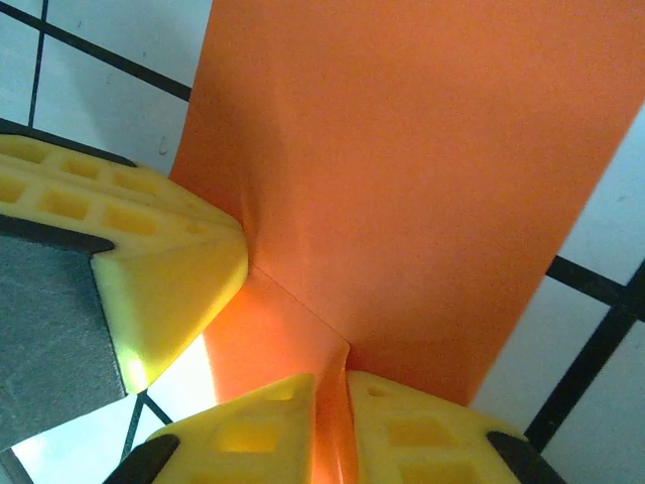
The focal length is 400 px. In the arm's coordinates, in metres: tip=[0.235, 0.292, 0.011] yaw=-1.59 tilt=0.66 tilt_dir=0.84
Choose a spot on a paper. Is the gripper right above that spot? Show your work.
Paper: pixel (423, 171)
Going straight down, the gripper lands at: (335, 389)
Error right in the picture ≈ 0.023 m
Error up in the picture ≈ 0.049 m
Picture right, in the arm's axes = (cos(yaw), sin(yaw)) = (cos(-1.59), sin(-1.59)) = (-0.019, -1.000)
Picture up, in the arm's axes = (-sin(yaw), cos(yaw)) = (1.000, -0.019)
Move = error right × picture right + error up × picture up = 0.023 × (-0.019, -1.000) + 0.049 × (1.000, -0.019) = (0.049, -0.024) m
New position = tip + move = (0.235, 0.292) + (0.049, -0.024) = (0.284, 0.268) m
Length of the move = √(0.049² + (-0.024)²) = 0.055 m
Lined up (within 0.02 m)? 0.055 ≥ 0.02, so no
